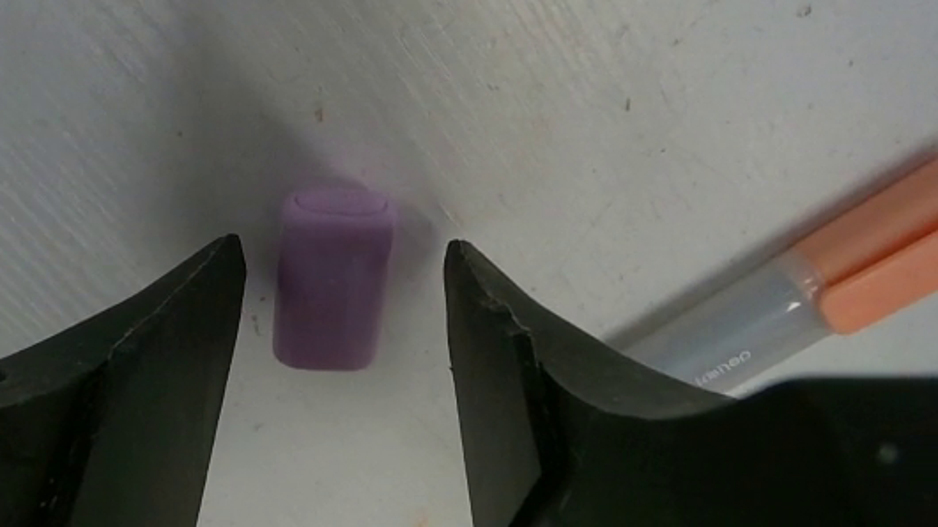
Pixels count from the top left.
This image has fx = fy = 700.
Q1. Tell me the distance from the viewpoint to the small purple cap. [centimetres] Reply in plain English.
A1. The distance between the camera and the small purple cap comes out to 13.8 cm.

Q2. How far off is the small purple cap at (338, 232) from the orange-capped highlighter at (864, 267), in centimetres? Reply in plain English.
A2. The 3D distance between the orange-capped highlighter at (864, 267) and the small purple cap at (338, 232) comes to 11.4 cm.

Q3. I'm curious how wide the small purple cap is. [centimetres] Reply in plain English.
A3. The small purple cap is approximately 2.3 cm in width.

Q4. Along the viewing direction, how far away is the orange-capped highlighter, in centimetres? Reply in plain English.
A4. As far as I can tell, the orange-capped highlighter is 14.8 cm from the camera.

